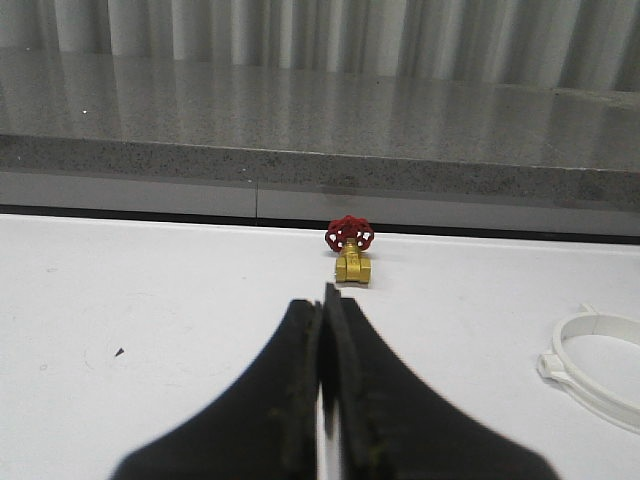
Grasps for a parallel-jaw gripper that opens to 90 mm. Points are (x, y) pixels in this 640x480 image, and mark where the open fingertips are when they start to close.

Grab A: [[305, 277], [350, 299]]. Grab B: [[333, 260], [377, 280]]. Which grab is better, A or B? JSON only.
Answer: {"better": "B", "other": "misses"}

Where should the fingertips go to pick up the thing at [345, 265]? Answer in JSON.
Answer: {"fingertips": [[318, 250], [386, 237]]}

